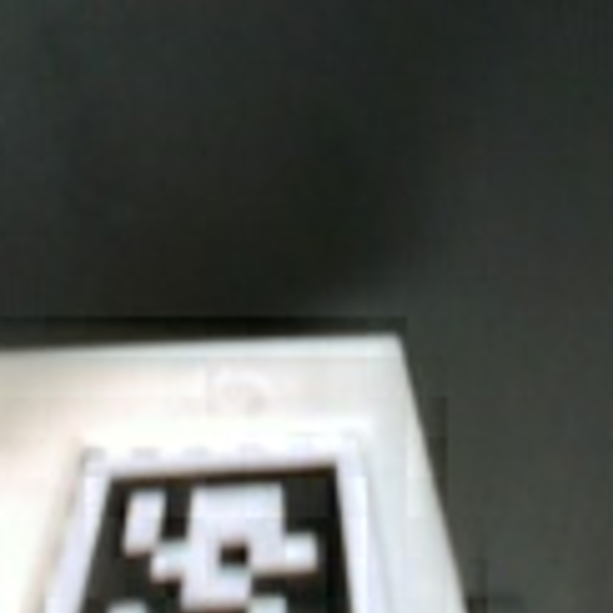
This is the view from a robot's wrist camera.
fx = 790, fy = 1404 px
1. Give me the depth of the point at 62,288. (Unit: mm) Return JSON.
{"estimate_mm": 105}
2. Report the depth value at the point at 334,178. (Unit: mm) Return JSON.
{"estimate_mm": 105}
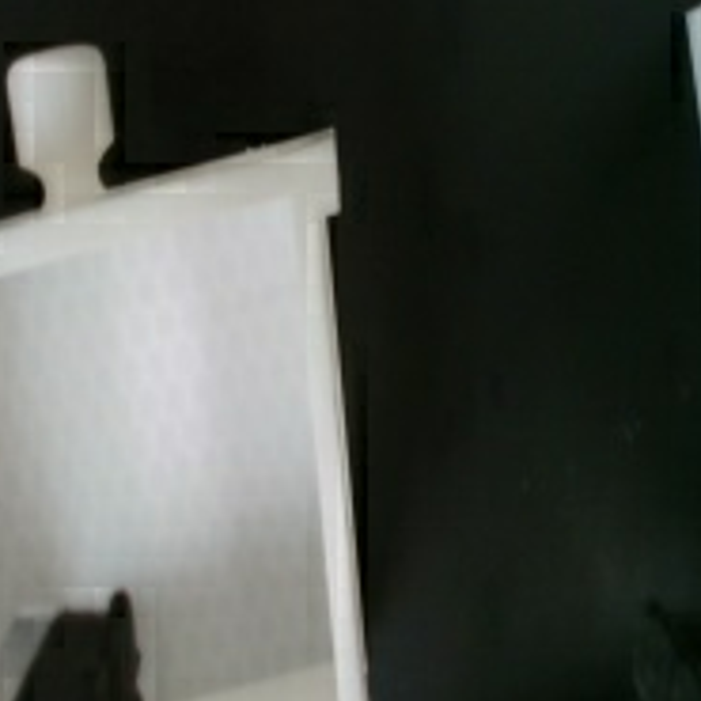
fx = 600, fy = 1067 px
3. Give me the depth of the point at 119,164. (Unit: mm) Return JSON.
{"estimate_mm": 148}
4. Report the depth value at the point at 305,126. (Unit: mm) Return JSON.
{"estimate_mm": 148}
